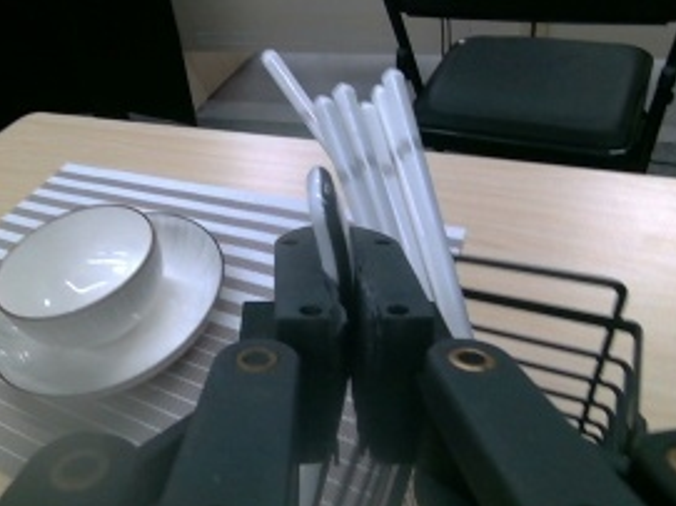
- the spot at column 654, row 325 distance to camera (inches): 14
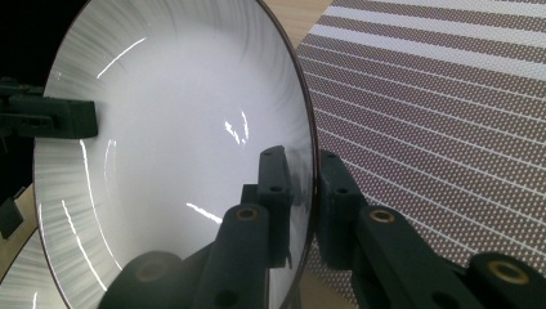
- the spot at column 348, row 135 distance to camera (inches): 7
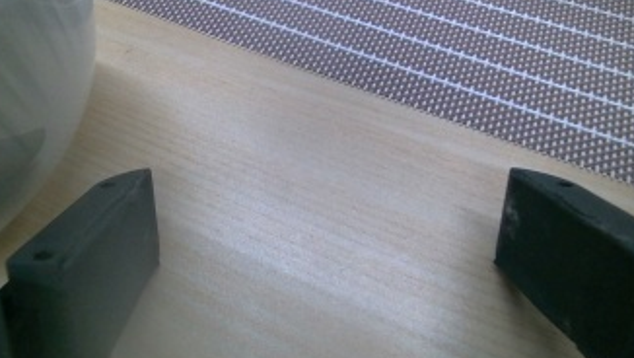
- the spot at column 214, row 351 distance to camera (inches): 4
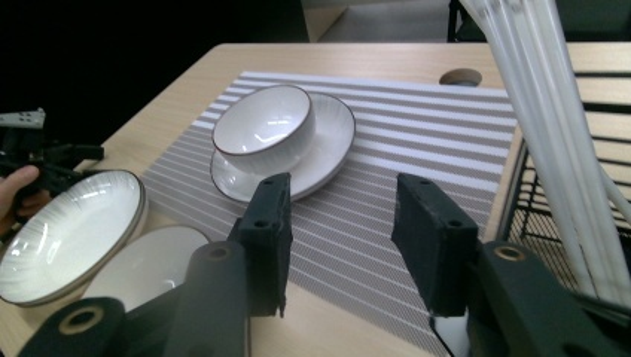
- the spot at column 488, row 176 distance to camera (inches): 12
